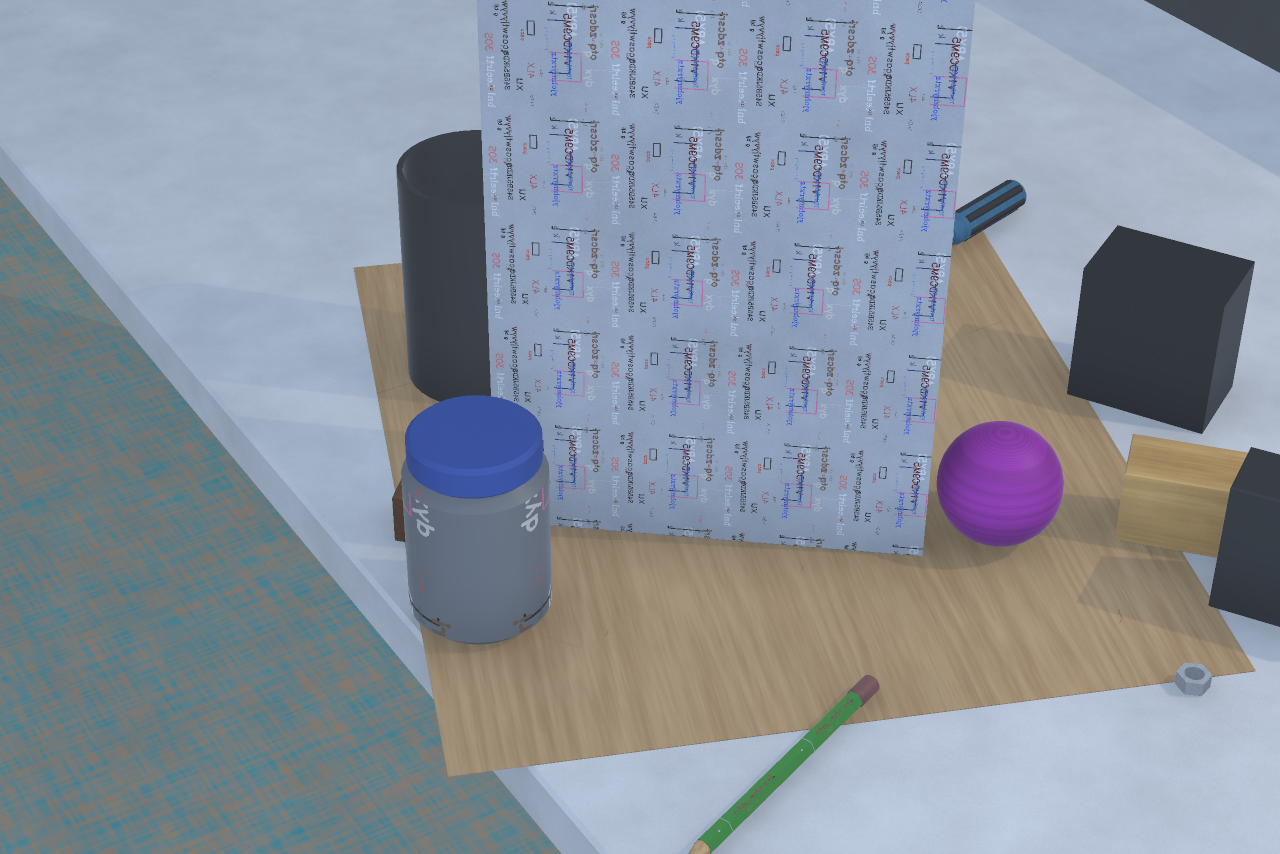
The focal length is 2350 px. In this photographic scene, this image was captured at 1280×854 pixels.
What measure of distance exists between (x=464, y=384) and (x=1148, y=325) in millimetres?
331

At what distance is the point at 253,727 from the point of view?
2068 millimetres

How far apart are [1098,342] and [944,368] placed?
0.271 ft

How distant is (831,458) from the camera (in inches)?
40.90

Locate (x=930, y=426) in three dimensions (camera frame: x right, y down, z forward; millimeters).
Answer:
(126, 0, 1022)

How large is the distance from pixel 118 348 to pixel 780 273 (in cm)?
169.5

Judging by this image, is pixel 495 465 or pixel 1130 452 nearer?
pixel 495 465

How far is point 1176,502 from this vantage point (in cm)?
105.4

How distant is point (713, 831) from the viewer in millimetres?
910

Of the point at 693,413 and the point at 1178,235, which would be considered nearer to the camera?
the point at 693,413

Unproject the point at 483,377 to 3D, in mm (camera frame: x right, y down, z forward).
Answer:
(-76, -24, 1148)

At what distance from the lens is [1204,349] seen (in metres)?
1.119

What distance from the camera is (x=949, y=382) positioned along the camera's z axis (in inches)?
46.45

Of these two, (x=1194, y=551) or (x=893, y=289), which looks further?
(x=1194, y=551)

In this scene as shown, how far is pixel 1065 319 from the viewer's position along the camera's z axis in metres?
1.229

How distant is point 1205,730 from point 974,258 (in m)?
0.379

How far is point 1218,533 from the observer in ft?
3.468
